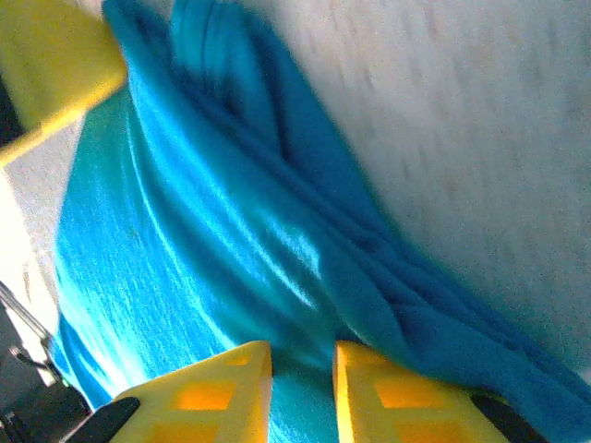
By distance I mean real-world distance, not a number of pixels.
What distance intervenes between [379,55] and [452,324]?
57mm

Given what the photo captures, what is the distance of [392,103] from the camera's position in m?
0.077

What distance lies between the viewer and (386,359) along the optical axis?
0.078 meters

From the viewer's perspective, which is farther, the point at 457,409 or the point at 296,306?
the point at 296,306

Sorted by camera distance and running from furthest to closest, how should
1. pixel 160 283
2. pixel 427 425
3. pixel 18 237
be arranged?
pixel 18 237 > pixel 160 283 > pixel 427 425

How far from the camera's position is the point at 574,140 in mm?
60

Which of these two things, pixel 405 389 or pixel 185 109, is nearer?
pixel 405 389

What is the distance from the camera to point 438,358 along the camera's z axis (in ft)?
0.232

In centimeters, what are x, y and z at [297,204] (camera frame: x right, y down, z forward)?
(0.0, -0.5, 8.6)

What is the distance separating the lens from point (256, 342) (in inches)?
3.43

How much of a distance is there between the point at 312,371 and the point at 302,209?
0.146 ft

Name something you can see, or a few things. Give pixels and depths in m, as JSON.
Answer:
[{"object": "t-shirt", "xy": [212, 231], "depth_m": 0.103}]

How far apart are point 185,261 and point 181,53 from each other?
0.060 meters

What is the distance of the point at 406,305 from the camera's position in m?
0.078

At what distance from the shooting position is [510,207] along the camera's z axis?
0.231 feet

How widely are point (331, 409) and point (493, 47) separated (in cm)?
9.2

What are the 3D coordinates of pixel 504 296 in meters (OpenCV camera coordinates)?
(0.045, 0.016, 0.078)

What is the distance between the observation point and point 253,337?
0.104 metres
